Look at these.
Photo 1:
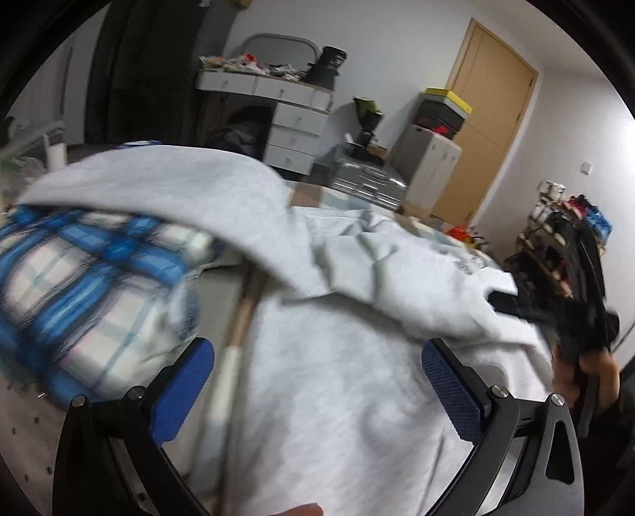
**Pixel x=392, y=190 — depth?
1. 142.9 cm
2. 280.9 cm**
1.

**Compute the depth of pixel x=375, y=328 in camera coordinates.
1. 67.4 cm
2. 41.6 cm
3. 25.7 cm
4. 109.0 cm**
3.

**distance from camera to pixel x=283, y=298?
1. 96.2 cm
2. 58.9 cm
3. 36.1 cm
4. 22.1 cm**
4.

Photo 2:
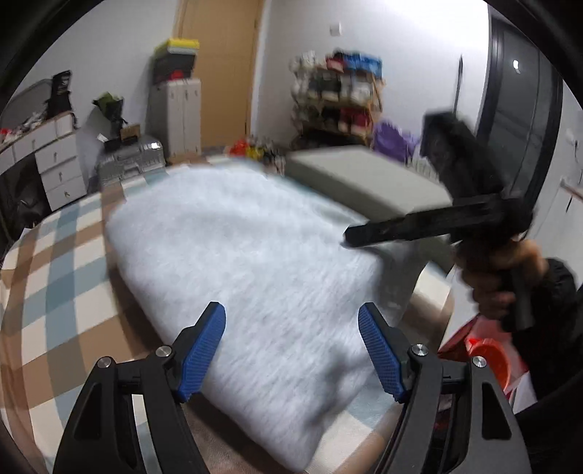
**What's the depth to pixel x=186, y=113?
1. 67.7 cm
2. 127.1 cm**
2.

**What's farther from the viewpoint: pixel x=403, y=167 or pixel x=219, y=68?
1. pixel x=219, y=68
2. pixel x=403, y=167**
1.

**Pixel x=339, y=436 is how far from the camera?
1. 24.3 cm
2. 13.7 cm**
2.

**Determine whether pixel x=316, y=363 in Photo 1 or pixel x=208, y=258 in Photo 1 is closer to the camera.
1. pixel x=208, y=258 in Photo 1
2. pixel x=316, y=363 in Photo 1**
1.

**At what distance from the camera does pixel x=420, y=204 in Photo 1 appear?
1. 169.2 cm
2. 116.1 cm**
1.

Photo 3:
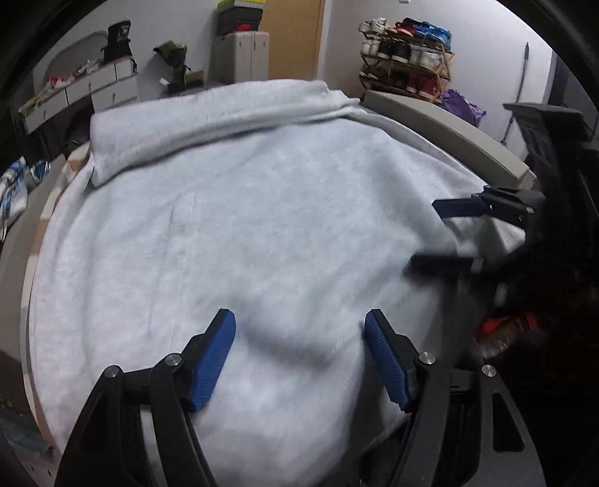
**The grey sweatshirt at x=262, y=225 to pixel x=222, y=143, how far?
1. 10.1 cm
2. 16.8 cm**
2.

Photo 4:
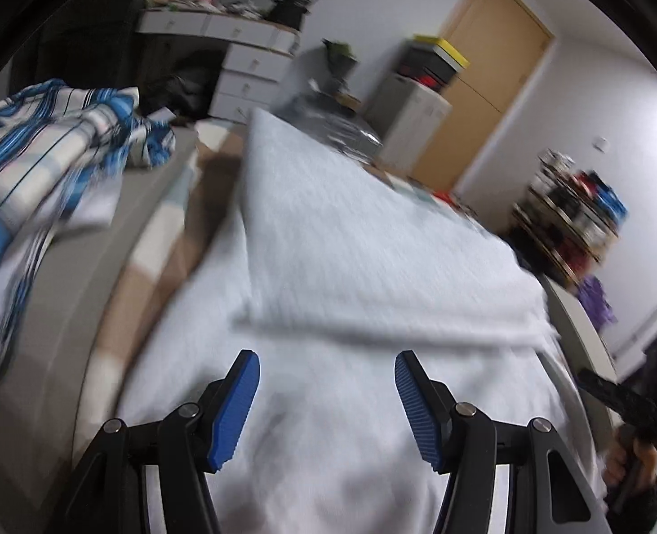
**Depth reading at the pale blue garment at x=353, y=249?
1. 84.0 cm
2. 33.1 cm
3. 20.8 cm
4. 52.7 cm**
3.

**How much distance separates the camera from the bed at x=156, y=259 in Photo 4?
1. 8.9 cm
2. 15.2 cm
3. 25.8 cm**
2.

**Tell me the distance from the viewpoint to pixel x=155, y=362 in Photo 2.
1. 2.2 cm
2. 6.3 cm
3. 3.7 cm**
2.

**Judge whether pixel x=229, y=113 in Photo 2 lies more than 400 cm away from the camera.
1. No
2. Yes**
1.

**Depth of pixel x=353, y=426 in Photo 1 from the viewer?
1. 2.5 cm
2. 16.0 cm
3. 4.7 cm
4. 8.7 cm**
2.

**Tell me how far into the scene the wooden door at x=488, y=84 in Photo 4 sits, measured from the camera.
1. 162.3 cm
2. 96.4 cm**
1.

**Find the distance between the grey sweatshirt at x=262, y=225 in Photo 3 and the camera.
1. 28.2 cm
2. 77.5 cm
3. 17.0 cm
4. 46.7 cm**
3.

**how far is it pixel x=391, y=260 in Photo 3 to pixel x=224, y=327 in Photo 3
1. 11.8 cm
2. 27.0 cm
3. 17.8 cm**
1.

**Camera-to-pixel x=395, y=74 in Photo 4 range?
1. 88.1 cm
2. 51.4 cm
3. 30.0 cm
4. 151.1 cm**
4.

